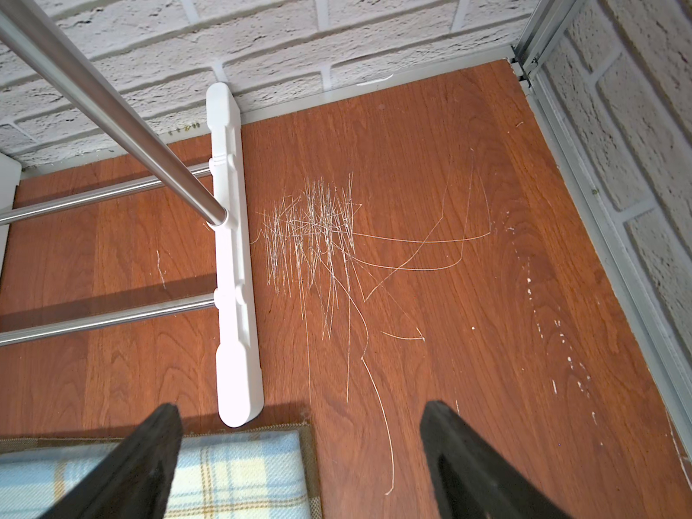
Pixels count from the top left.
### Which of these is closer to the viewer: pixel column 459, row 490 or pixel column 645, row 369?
pixel column 459, row 490

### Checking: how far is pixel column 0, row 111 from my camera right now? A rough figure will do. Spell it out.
thirty-two centimetres

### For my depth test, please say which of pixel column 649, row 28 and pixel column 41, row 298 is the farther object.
pixel column 41, row 298

